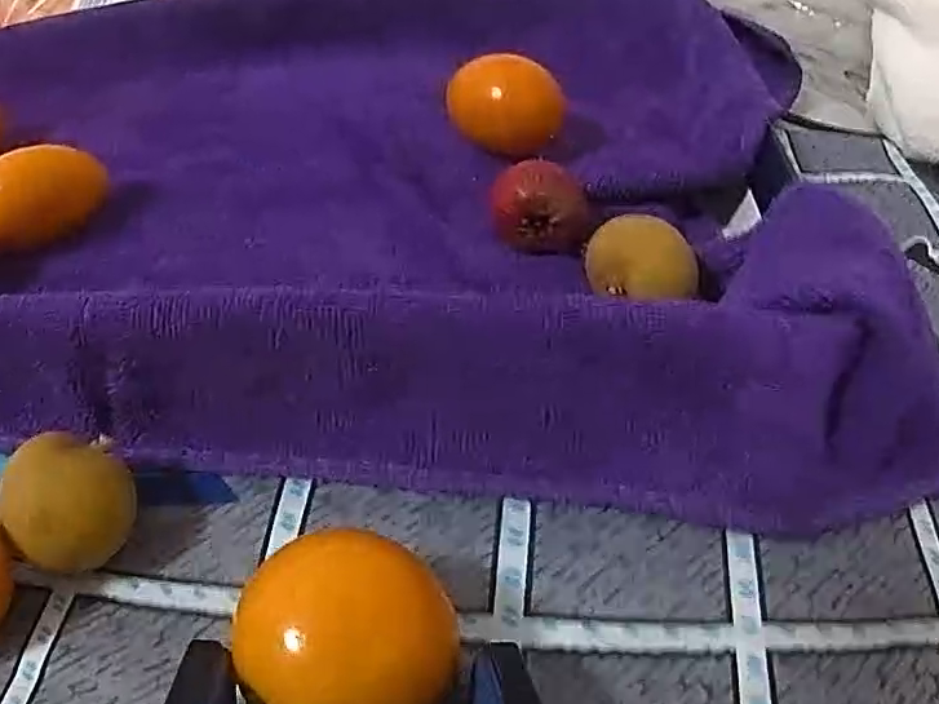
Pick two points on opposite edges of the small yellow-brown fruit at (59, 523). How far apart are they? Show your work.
Real size ≈ 2.5 cm
Opposite edges: (47, 570), (83, 440)
Size in pixels = √((83 - 47)² + (570 - 440)²) = 135 px
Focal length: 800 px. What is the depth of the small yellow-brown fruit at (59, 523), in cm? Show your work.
Depth = focal length × real size / size in pixels = 800 × 2.5 / 135 = 14.8 cm
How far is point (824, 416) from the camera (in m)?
0.122
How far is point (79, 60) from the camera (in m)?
0.296
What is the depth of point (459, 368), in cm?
13.7
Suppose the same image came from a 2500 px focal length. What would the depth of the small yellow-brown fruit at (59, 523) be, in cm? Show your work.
Depth = focal length × real size / size in pixels = 2500 × 2.5 / 135 = 46.3 cm
